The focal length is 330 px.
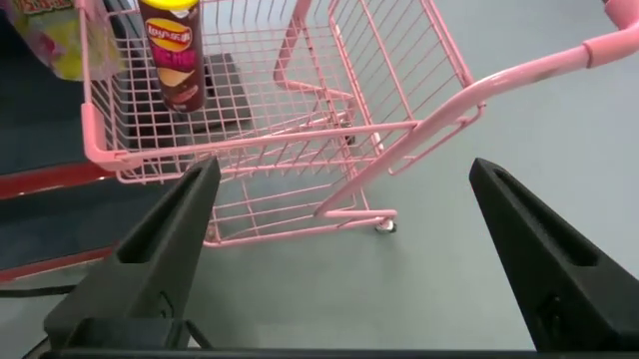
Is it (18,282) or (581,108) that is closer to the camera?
(18,282)

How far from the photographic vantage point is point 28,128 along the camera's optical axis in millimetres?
576

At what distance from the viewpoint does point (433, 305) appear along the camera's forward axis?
1.110 m

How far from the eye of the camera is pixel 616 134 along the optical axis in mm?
1463

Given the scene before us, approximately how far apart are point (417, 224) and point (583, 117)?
98.2 centimetres

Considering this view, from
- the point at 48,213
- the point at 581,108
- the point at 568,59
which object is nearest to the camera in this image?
the point at 568,59

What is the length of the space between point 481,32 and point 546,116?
0.518 meters

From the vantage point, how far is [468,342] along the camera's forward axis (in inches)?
42.57

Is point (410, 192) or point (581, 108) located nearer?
point (410, 192)

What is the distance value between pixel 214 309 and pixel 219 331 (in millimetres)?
66

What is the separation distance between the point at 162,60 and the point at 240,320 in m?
0.846

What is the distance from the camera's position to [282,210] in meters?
1.094

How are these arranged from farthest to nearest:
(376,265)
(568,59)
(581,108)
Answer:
1. (581,108)
2. (376,265)
3. (568,59)

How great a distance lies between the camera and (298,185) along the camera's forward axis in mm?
1130

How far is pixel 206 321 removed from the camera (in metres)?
1.005

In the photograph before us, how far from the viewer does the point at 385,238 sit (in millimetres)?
1154

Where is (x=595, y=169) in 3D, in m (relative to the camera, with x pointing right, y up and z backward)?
(1.177, 0.059, -1.395)

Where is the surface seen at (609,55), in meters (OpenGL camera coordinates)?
(0.282, 0.124, -0.319)

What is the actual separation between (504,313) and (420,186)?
515 mm

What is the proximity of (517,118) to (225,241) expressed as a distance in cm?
129.6

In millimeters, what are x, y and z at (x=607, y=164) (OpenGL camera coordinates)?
(1242, 82, -1411)

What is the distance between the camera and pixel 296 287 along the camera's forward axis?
106.9cm
